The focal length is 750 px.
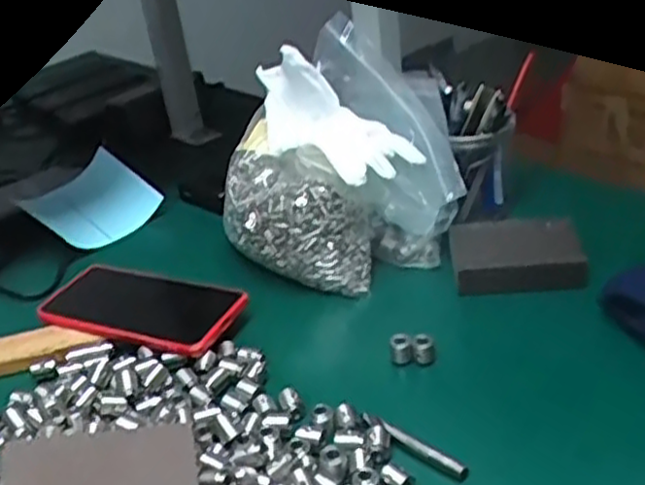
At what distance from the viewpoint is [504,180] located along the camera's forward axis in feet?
2.376

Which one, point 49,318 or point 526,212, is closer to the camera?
point 49,318

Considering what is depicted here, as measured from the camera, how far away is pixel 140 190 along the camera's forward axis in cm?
77.1

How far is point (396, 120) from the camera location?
25.61 inches

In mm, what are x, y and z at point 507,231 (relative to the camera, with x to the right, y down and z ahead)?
(156, -9, 639)

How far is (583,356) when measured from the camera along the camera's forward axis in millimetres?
557

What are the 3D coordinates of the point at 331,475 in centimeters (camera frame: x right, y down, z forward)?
(0.6, 14.1, 45.5)

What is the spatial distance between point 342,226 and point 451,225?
0.339 feet

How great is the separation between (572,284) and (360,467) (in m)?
0.247

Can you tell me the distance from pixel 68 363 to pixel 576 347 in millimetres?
386

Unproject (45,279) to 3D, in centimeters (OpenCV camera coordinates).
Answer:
(-26.2, 3.5, 70.9)

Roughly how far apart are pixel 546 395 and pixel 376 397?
0.510ft

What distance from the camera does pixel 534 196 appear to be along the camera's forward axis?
73.7 cm

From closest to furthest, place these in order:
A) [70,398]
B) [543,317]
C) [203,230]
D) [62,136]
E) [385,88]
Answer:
[70,398]
[543,317]
[385,88]
[203,230]
[62,136]

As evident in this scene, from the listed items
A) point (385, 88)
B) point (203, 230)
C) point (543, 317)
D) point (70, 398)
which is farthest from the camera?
point (203, 230)

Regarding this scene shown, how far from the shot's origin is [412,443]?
0.474 m

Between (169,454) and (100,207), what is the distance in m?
0.436

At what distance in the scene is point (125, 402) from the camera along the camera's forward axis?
510 millimetres

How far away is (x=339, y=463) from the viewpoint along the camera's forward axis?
459 mm

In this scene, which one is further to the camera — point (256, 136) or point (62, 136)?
point (62, 136)

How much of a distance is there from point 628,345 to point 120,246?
0.502 m

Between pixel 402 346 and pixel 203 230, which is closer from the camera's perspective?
pixel 402 346

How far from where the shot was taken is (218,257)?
28.57 inches
